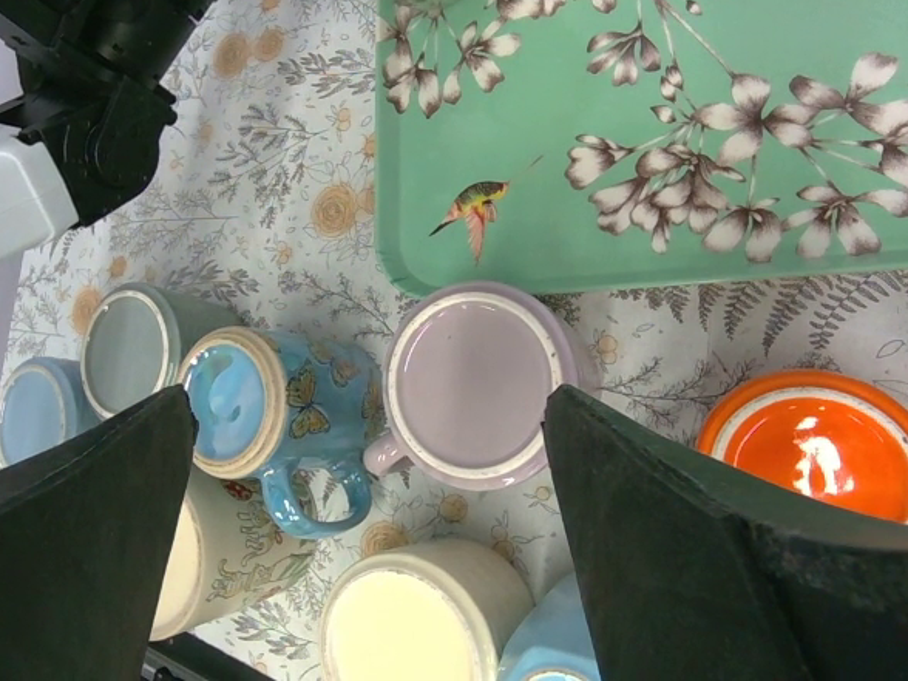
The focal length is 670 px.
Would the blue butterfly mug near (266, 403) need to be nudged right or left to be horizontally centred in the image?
right
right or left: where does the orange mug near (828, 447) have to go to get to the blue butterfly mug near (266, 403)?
left
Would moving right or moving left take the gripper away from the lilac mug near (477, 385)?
left
